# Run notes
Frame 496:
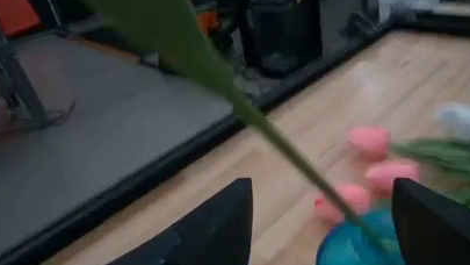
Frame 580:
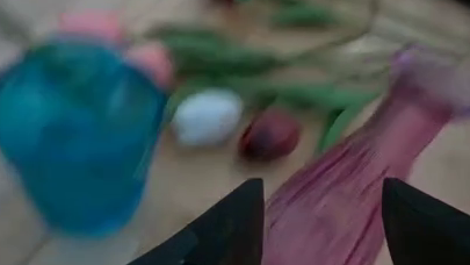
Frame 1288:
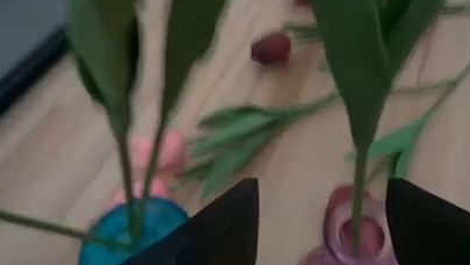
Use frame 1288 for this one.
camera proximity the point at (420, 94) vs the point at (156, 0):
the point at (420, 94)
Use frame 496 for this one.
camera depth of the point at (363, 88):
49.6 cm
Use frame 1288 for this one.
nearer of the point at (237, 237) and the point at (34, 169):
the point at (237, 237)
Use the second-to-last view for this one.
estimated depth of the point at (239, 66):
32.5 cm
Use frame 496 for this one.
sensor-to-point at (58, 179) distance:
197.4 cm
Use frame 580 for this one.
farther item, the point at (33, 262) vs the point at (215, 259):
the point at (33, 262)
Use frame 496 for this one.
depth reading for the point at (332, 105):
47.2 cm
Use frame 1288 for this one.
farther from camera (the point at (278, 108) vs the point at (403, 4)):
the point at (278, 108)
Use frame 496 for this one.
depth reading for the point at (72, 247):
35.0 cm
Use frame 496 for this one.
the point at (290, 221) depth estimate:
32.0 cm
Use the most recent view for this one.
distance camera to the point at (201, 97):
40.4 cm
